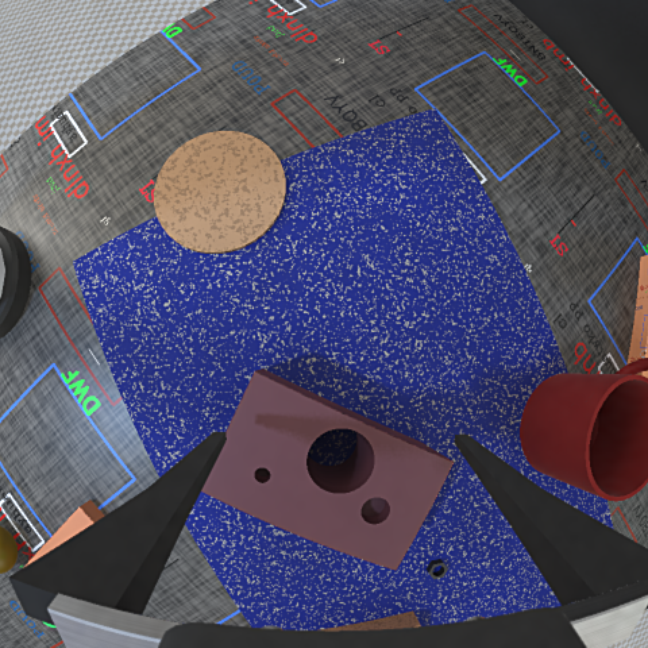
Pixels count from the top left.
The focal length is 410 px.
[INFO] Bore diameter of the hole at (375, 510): 1.5 cm
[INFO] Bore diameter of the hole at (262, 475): 0.8 cm
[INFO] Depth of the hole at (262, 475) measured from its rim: 1.2 cm
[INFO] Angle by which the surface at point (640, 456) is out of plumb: 0 degrees
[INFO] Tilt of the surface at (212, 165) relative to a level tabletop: 0 degrees
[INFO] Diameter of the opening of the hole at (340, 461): 3.4 cm
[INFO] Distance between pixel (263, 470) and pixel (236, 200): 17.0 cm
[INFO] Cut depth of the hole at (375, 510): 1.2 cm
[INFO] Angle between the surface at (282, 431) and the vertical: 90 degrees
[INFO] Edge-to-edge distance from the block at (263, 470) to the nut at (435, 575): 5.0 cm
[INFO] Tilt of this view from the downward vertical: 7 degrees
